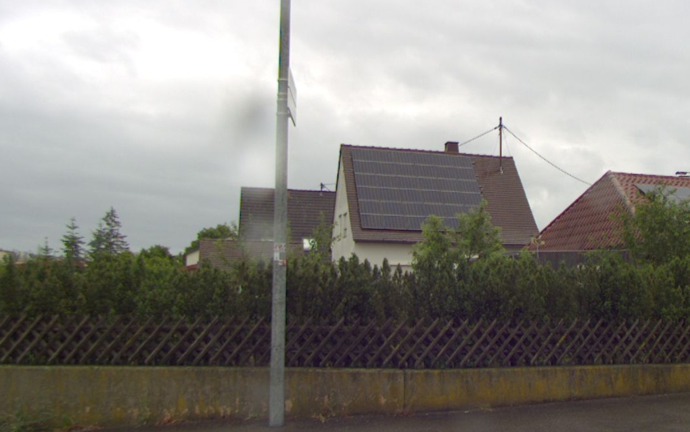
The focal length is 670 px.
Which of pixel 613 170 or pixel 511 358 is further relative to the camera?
pixel 613 170

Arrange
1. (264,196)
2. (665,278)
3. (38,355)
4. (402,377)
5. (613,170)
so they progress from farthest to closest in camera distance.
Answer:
(264,196) → (613,170) → (665,278) → (38,355) → (402,377)

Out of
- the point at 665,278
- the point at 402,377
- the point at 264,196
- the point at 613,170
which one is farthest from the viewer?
the point at 264,196

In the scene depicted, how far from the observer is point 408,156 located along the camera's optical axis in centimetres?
3418

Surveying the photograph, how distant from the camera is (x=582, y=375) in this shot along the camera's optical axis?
8084 millimetres

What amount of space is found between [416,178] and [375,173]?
204 cm

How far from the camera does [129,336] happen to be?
8.17 metres

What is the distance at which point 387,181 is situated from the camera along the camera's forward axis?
32.7 m

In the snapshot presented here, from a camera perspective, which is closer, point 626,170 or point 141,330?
point 141,330

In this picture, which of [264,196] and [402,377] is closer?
[402,377]

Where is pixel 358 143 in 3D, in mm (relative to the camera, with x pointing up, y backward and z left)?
(3538, -34622, -789)

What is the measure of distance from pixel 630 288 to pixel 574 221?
14397mm

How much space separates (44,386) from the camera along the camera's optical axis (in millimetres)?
8049

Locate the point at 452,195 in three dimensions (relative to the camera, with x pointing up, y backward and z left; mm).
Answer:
(979, -32730, -5324)

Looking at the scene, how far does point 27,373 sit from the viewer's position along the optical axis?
8069 mm

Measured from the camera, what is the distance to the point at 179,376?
7873 millimetres

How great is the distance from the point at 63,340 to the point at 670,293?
25.8 feet

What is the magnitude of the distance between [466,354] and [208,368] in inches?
120

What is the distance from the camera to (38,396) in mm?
8012

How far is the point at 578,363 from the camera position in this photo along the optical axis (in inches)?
321

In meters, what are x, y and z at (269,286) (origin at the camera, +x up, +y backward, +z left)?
(-0.80, -8.01, 0.87)

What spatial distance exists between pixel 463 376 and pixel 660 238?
750 cm

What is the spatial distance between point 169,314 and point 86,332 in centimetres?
111
